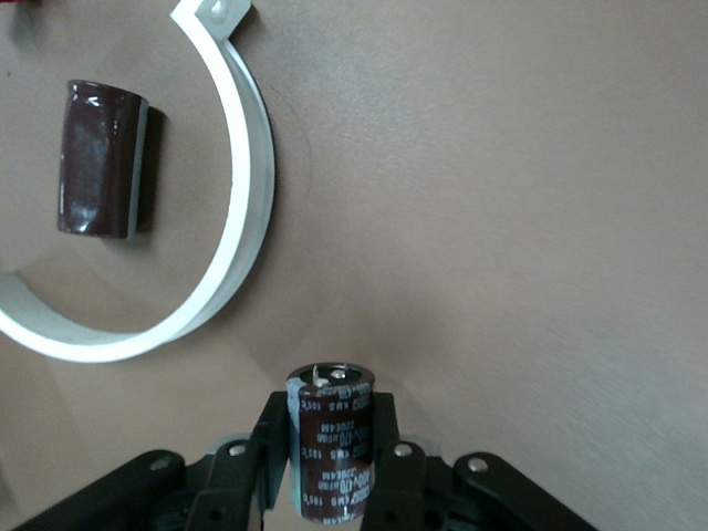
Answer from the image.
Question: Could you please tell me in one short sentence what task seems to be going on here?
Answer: The gripper seems to be picking up or placing a dark cylindrical component on a flat surface.

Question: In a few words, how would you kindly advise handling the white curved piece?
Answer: Grip its rim gently, without bending it.

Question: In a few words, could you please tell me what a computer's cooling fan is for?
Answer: Keeping its components from overheating.

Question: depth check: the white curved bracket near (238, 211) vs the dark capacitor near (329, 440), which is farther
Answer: the white curved bracket

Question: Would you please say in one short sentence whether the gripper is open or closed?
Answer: The gripper is closed around an object.

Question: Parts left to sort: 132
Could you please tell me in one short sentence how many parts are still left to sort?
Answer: There are 132 parts left to sort.

